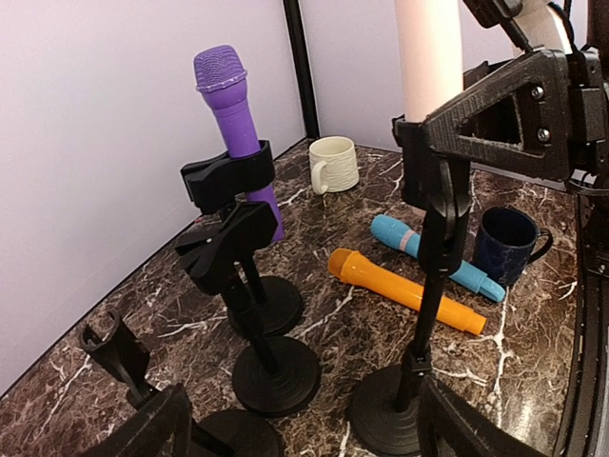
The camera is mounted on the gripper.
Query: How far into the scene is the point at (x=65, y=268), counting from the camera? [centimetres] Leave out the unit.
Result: 47.8
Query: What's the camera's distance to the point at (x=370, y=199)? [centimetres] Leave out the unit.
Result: 62.4
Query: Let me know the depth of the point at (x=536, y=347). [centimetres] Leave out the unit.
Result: 32.0
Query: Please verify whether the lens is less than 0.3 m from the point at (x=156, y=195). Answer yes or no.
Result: No.
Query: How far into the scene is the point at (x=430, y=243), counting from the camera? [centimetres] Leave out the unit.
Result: 16.2
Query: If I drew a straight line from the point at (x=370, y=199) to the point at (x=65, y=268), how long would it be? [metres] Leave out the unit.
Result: 0.589
